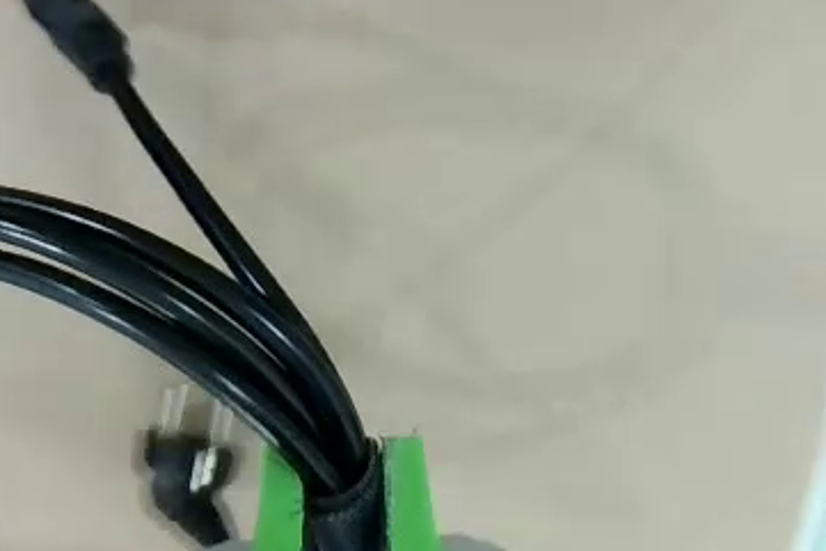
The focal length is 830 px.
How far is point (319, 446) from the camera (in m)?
0.139
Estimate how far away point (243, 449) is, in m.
0.304
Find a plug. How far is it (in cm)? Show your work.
Location: (191, 460)
Edge pixels: (147, 465), (234, 465)
Apparent span = 234 − 147 = 87 px
Physical span ≈ 3.2 cm
Depth = focal length × physical span ÷ apparent span = 830 × 3.2 ÷ 87 = 30.5 cm
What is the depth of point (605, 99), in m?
0.254
